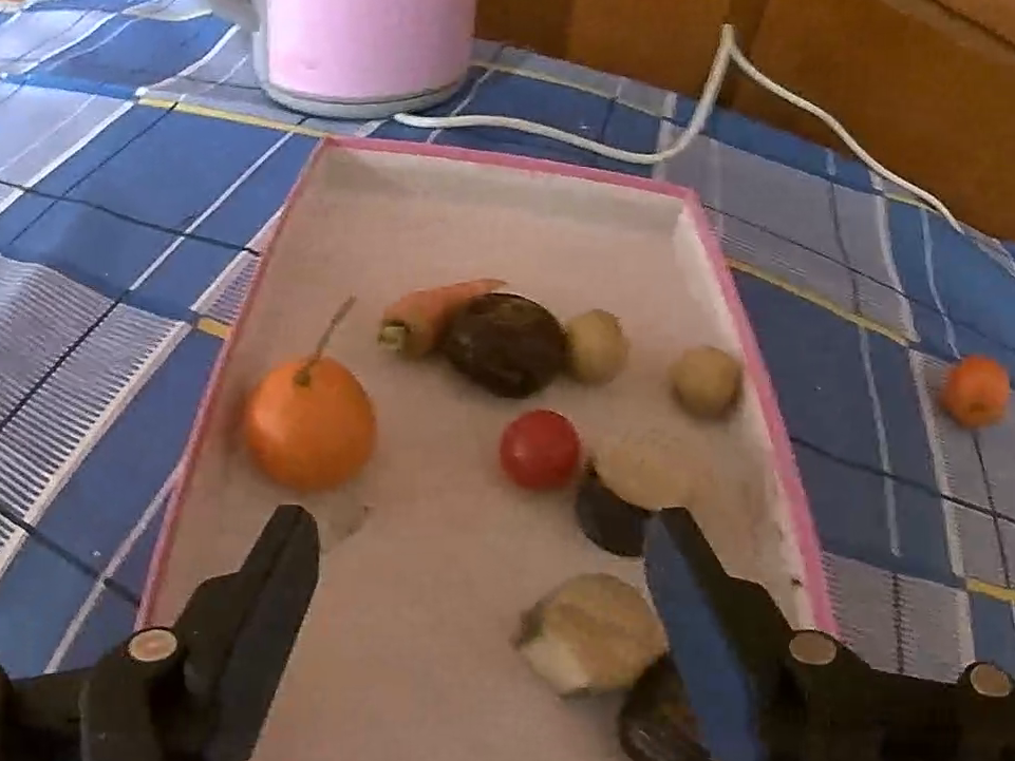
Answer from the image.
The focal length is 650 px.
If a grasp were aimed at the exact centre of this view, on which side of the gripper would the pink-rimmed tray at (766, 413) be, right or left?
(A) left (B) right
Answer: (B) right
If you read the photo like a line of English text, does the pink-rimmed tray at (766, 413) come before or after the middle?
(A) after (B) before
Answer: (A) after
